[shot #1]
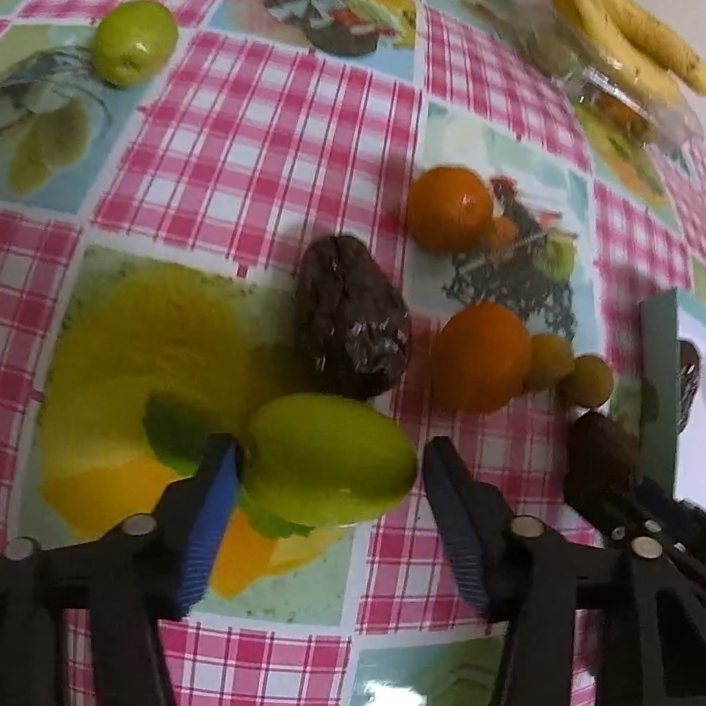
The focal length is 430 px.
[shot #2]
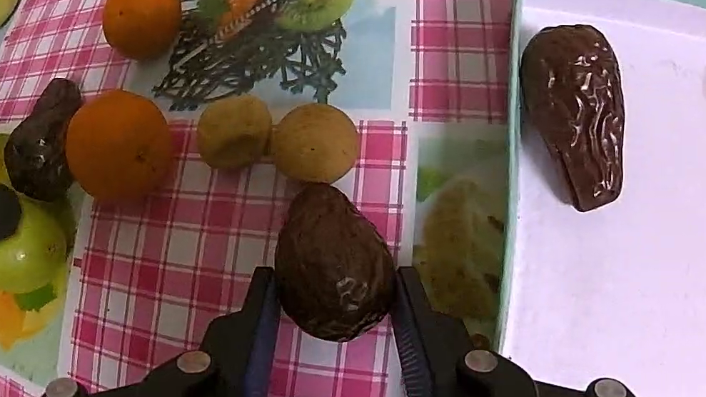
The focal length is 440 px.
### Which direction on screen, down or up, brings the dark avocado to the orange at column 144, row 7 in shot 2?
up

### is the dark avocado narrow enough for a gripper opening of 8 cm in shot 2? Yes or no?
yes

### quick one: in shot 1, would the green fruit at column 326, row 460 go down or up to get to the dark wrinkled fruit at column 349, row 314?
up

